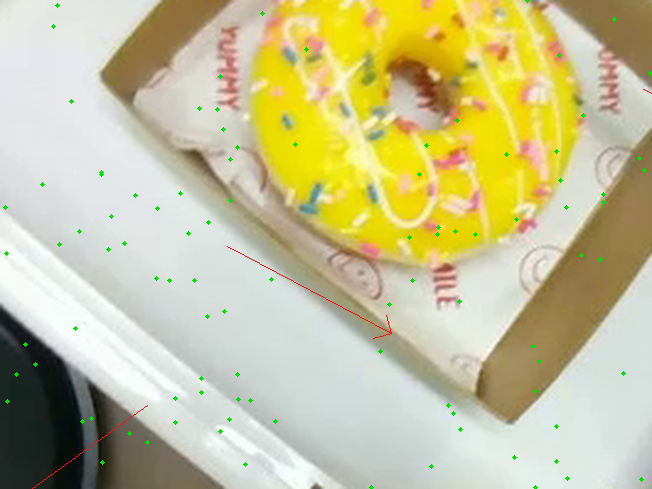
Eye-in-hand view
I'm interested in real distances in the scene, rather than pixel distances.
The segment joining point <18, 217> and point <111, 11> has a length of 6.7 centimetres.
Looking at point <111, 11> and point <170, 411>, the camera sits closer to point <170, 411>.
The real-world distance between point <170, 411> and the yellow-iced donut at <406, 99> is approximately 10.8 centimetres.
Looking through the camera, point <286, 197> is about 23.2 centimetres away.
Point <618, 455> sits 25.9 centimetres from the camera.
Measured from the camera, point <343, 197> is 22.5 centimetres away.
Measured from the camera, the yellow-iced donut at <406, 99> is 24.8 centimetres away.
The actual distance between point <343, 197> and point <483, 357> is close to 6.7 centimetres.
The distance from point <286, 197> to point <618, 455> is 13.0 centimetres.
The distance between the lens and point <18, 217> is 23.8 centimetres.
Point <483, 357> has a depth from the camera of 25.3 centimetres.
